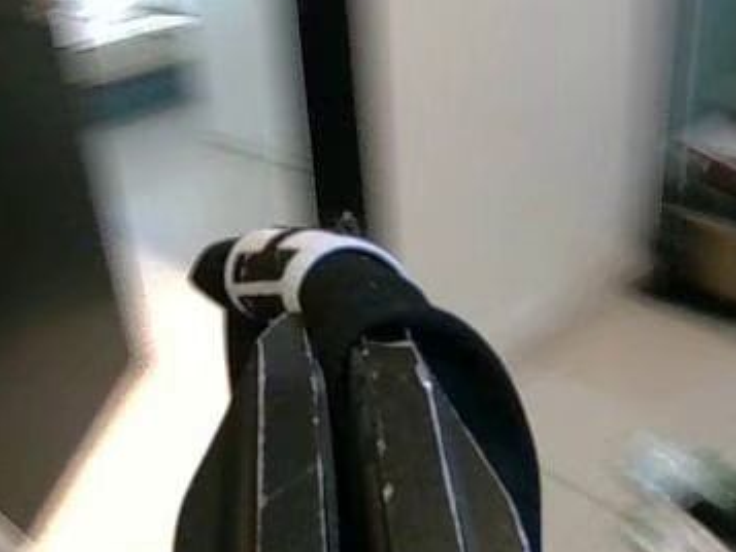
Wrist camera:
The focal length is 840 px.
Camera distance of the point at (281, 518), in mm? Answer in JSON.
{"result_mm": 67}
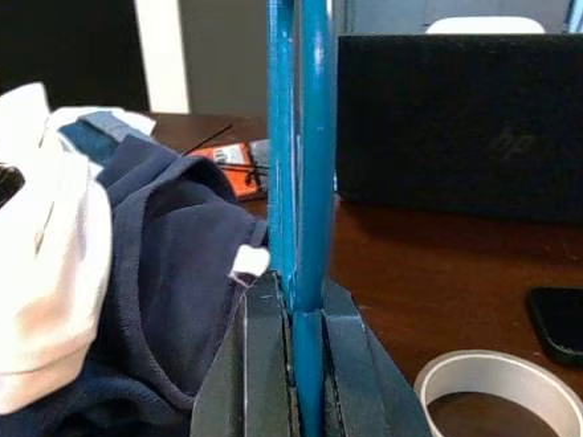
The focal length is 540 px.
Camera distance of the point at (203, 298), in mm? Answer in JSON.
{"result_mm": 245}
